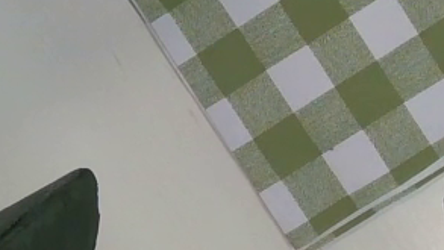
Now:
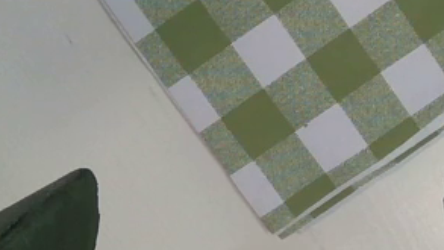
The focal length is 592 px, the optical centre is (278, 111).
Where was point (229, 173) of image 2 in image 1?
[258, 190]
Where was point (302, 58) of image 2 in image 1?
[331, 86]
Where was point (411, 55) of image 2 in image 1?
[433, 87]
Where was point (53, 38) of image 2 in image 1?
[103, 59]
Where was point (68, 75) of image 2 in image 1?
[115, 92]
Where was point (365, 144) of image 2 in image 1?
[387, 169]
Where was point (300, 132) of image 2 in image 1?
[326, 155]
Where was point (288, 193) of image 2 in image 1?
[312, 212]
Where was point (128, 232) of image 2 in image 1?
[161, 241]
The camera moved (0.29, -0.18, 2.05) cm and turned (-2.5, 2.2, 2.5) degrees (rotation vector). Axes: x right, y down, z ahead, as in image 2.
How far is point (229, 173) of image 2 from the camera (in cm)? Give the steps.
Same point in image 1: (258, 190)
Lens distortion: small
Corrected for the turn = (258, 190) rotated by (2.5, -2.2, -2.5) degrees = (238, 165)
Disparity in x = 238 - 229 = 9 px, too small to triangulate
Depth ≈ 28.2 cm
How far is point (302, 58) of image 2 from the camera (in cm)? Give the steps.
Same point in image 1: (331, 86)
Lens distortion: small
Corrected for the turn = (331, 86) rotated by (2.5, -2.2, -2.5) degrees = (307, 58)
Disparity in x = 307 - 302 = 5 px, too small to triangulate
Depth ≈ 27.3 cm
